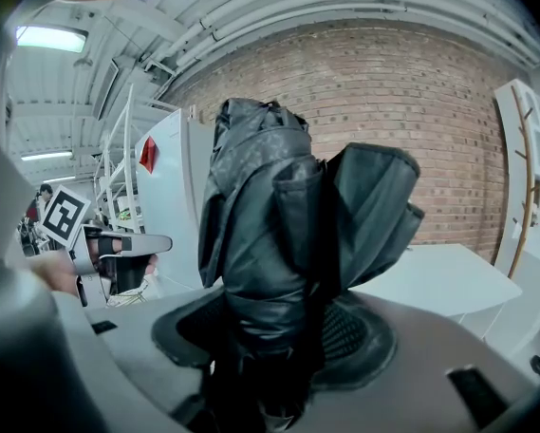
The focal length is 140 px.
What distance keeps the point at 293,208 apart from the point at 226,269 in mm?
48

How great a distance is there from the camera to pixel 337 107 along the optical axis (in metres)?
0.714

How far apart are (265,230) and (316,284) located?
4.2 centimetres

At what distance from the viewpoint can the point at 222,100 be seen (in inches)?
39.47

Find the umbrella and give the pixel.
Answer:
(285,221)

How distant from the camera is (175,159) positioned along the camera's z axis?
1.637 feet

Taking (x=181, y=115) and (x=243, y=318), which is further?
(x=181, y=115)

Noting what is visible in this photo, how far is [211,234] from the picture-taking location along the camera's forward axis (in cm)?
7.4

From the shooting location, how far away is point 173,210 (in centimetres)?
56.2

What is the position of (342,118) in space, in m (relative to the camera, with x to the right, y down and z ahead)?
(0.445, -0.606, 0.722)

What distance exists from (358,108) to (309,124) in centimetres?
32.7

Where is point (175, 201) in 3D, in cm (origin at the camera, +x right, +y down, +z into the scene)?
(-40.1, -6.0, 54.5)

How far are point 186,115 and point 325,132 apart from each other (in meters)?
0.773

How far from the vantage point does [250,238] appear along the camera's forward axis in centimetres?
6.8

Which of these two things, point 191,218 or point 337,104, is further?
point 337,104

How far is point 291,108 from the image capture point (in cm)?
82.3

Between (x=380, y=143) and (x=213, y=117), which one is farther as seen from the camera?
(x=213, y=117)

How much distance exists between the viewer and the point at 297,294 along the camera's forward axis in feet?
0.226
